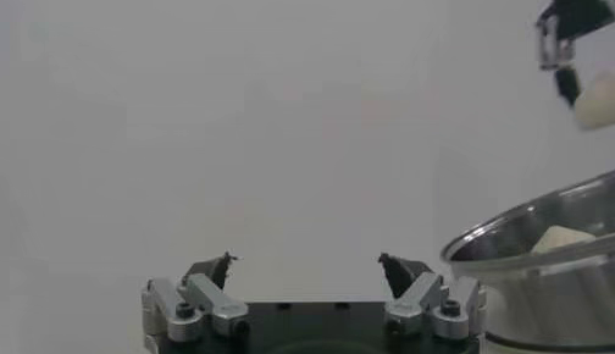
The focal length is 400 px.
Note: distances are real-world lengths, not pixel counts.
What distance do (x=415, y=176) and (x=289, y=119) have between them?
0.727 ft

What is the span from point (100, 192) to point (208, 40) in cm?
28.2

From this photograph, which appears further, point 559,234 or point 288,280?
point 288,280

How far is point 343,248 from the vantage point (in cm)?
63.6

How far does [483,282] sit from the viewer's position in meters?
0.326

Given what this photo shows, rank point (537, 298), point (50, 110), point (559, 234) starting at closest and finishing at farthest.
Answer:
point (537, 298), point (559, 234), point (50, 110)

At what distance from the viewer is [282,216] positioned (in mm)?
624

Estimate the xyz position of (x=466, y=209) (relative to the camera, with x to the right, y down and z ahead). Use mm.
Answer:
(257, 52, 664)

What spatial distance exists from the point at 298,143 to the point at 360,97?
12.3cm

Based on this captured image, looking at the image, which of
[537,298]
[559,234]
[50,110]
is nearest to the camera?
[537,298]

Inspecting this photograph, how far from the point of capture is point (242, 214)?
0.616 metres

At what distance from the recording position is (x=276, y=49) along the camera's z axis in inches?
24.18

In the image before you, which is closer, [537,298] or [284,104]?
[537,298]

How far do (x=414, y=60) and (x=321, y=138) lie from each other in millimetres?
195

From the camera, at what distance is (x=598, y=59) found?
0.720m

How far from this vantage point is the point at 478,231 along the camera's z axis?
492 mm

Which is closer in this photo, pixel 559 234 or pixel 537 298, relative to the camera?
pixel 537 298

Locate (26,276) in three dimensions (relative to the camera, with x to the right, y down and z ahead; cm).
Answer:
(-42.7, 15.1, 58.3)

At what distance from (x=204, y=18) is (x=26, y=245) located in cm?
43.7

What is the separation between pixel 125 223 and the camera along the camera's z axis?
0.597 meters

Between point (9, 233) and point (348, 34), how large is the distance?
60.2cm

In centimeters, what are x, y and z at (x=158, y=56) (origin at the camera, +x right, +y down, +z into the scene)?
(-22.7, -18.2, 59.2)

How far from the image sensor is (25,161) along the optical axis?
577 mm
